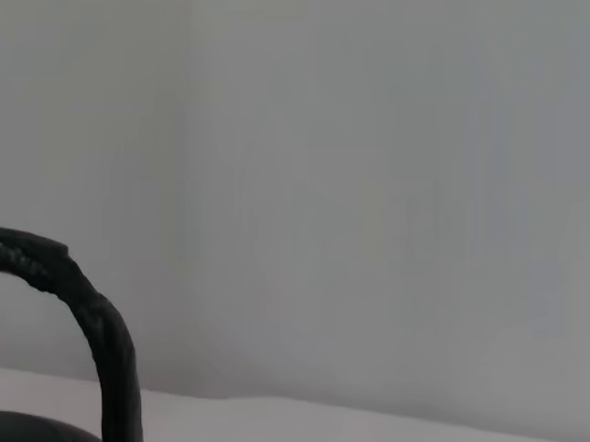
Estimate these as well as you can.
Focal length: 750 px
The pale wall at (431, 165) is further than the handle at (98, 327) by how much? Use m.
0.27
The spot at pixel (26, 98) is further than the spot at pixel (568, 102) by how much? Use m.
0.10
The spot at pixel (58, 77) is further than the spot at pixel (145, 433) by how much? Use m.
0.09
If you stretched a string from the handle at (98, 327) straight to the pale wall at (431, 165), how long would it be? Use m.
0.31
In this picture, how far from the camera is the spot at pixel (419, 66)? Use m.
0.48
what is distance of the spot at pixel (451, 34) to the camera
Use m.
0.47
